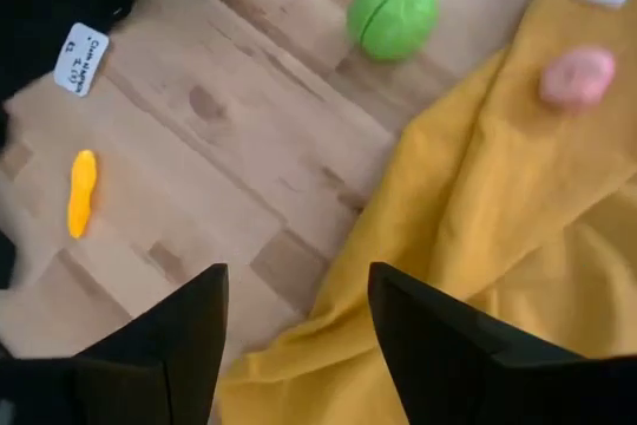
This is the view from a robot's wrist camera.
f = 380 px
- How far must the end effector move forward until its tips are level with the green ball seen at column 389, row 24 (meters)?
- Roughly 0.149 m.
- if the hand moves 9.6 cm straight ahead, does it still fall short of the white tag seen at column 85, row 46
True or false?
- true
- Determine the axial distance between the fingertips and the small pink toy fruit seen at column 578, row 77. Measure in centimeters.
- Roughly 11.5 cm.
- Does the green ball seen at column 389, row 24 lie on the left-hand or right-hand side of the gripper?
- I'm going with right.
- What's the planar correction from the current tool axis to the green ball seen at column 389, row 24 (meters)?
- To center the green ball seen at column 389, row 24 on the tool axis, the gripper moves 0.060 m to the right and 0.080 m up.
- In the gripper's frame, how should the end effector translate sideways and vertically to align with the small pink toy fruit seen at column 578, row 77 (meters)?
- The gripper should go 0.152 m to the right and 0.052 m up.
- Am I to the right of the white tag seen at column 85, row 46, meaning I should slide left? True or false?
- true
